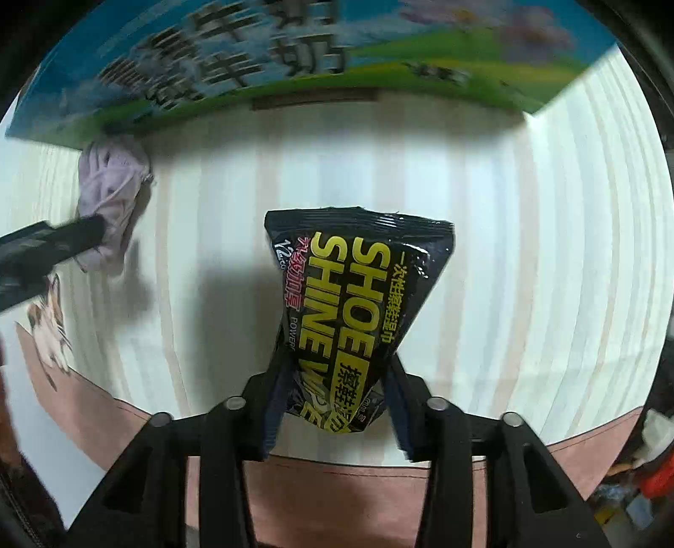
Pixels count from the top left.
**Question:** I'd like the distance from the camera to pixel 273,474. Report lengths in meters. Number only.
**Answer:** 0.153

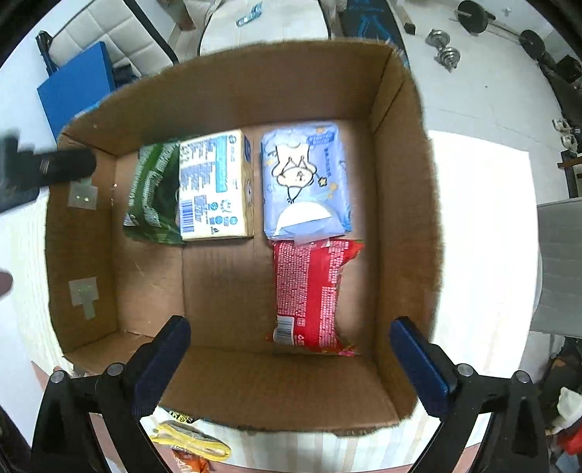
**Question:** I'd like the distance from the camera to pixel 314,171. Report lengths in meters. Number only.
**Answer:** 0.195

